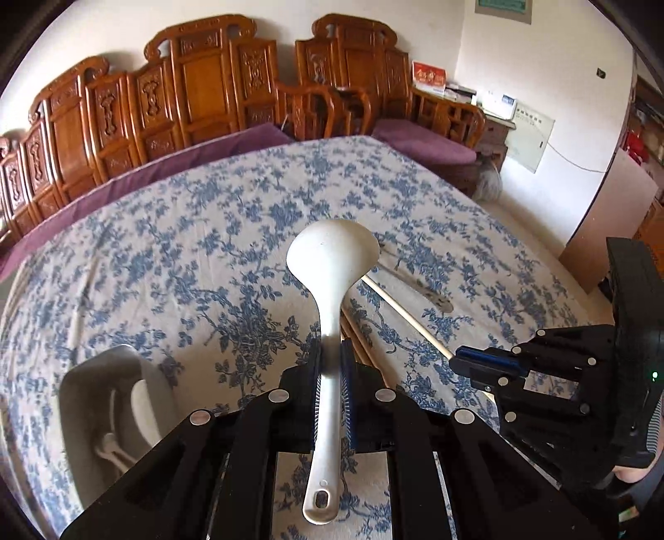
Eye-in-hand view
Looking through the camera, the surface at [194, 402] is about 18.5 cm away.
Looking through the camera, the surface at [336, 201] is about 38.9 cm away.
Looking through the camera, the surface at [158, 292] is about 25.8 cm away.
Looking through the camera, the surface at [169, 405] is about 16.1 cm away.
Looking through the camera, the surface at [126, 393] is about 17.1 cm away.
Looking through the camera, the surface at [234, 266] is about 29.0 cm away.
